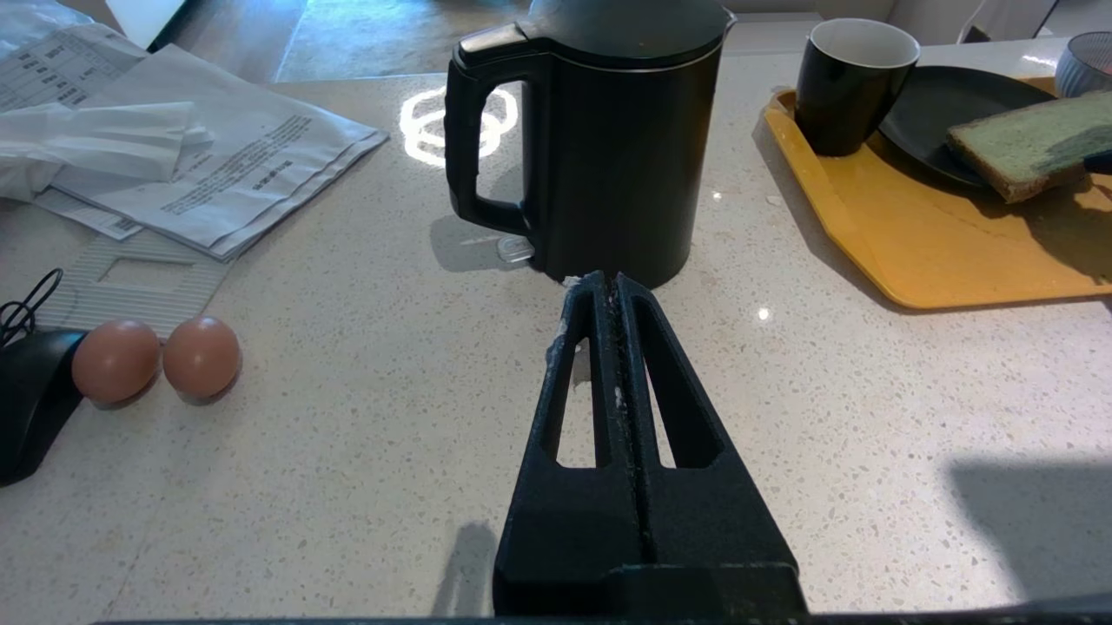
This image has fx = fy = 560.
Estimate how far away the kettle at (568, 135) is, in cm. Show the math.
Physical size ≈ 16.7 cm
Edge pixels: (444, 126), (705, 145)
Size in the image = √((705 − 444)² + (145 − 126)²) = 262 px
Distance = focal length × physical size ÷ size in the image = 560 × 16.7 ÷ 262 = 35.7 cm
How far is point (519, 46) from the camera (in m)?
0.314
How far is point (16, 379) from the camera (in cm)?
35.6
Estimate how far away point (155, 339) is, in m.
0.384
